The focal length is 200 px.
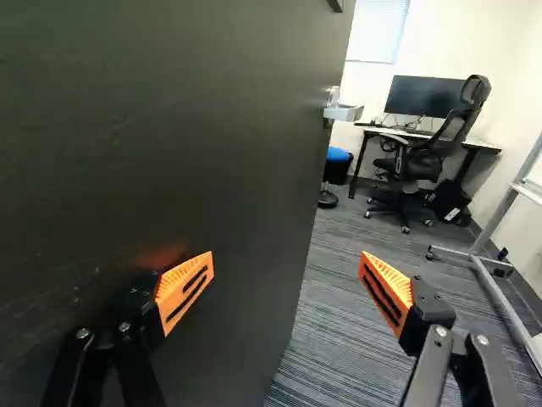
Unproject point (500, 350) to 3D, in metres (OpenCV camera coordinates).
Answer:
(0.108, 0.067, 0.092)

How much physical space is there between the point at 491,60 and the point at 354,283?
260.9 centimetres

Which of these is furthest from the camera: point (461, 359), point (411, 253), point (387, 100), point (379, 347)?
point (387, 100)

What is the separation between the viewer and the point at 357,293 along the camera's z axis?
122.7cm

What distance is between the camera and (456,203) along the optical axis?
2.063 meters

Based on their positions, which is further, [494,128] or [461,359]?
[494,128]

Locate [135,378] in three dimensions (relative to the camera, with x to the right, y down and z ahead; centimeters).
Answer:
(-5.9, 6.9, 8.1)

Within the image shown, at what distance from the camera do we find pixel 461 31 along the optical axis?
188.2 cm

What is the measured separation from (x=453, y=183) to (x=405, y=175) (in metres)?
1.036

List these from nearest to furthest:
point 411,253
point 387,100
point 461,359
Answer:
1. point 461,359
2. point 411,253
3. point 387,100

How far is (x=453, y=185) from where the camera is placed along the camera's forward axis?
7.379 feet

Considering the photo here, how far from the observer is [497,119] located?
1.957 meters

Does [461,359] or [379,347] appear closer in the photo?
[461,359]

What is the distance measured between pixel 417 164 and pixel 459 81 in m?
0.977

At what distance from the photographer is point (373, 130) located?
6.723ft

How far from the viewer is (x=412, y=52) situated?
2078mm

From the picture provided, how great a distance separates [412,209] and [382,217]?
50.2 centimetres

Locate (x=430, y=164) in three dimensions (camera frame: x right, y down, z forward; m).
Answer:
(1.303, -0.417, 1.710)

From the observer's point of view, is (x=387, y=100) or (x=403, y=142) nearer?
(x=403, y=142)

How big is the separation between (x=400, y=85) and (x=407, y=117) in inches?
15.85

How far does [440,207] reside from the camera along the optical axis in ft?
7.274

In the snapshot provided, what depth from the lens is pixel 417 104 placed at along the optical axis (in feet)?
6.754

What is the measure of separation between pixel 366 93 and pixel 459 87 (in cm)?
87.3
